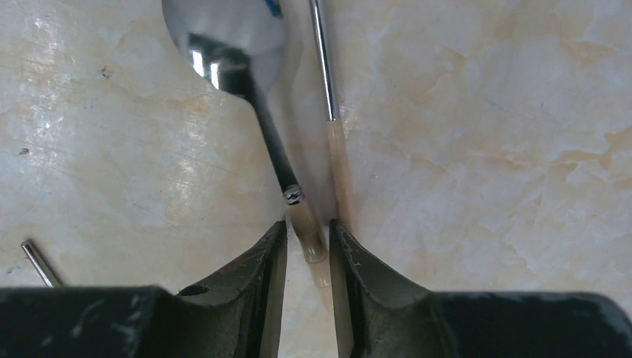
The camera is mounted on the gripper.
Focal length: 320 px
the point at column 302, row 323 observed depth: 17.8 cm
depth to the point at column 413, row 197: 15.3 cm
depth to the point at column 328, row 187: 14.6 cm
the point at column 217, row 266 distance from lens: 15.6 cm
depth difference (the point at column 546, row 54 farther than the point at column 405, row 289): 5.8 cm
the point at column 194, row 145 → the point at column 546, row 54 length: 15.0 cm
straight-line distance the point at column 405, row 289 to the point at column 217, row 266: 10.8 cm
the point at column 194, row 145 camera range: 13.1 cm
